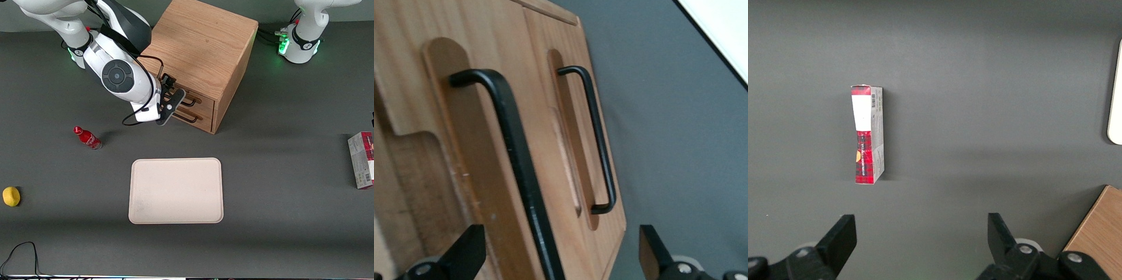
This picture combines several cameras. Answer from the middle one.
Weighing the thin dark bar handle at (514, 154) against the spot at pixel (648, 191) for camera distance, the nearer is the thin dark bar handle at (514, 154).
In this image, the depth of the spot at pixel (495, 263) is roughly 6.2 inches.
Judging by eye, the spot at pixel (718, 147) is 13.9 inches from the camera.
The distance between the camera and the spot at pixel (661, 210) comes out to 16.2 inches.
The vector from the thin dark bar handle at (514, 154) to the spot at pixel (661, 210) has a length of 13.6 inches.
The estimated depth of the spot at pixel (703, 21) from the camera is 12.7 inches.
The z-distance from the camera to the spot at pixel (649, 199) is 16.4 inches.
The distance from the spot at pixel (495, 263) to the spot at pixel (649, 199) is 12.5 inches.
